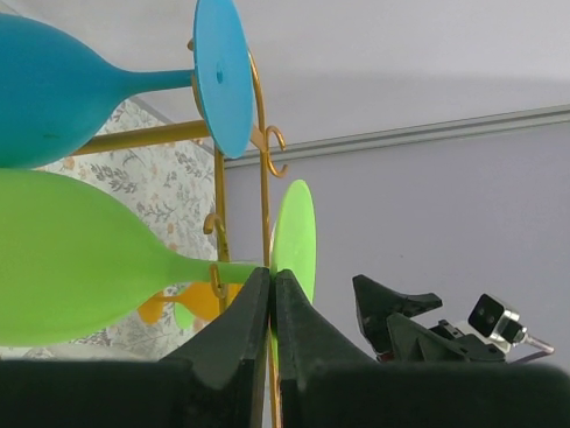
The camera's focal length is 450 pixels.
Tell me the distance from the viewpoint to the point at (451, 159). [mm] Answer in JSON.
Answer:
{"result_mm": 946}
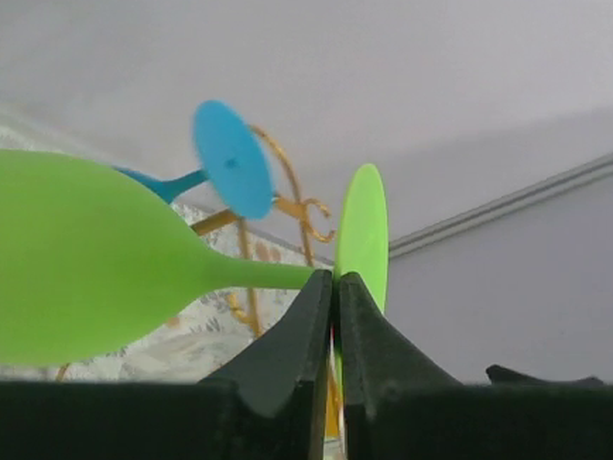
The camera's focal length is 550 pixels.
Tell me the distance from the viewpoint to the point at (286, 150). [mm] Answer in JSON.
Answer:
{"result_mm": 773}
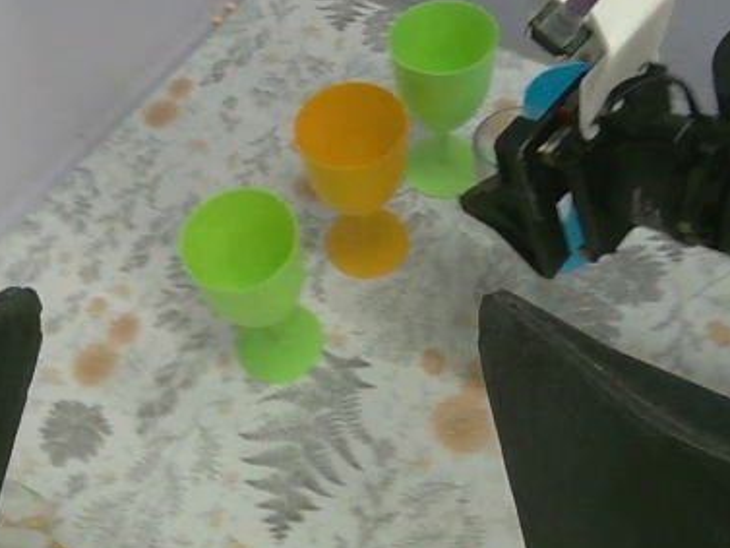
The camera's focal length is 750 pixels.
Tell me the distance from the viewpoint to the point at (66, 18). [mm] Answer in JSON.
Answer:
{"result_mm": 684}
